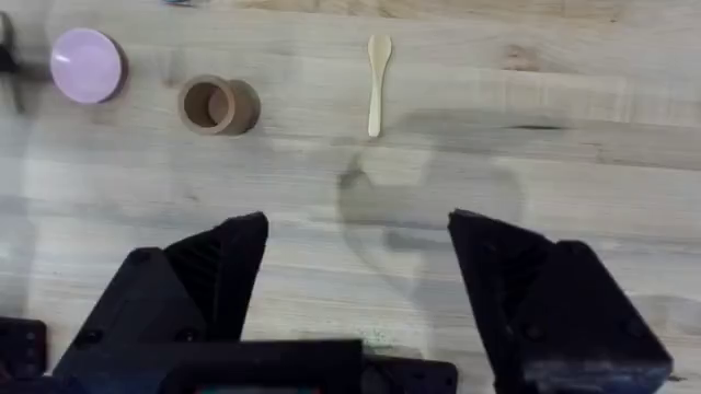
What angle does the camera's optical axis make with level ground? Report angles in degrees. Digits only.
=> 81
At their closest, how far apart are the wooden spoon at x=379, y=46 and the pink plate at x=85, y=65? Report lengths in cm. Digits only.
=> 26.9
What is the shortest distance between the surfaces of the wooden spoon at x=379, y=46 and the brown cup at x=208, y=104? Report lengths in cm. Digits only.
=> 11.8
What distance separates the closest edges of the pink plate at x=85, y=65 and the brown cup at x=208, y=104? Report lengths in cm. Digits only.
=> 9.4
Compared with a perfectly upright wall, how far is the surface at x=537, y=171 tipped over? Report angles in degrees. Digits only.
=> 90
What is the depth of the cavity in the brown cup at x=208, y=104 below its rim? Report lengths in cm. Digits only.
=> 5.7
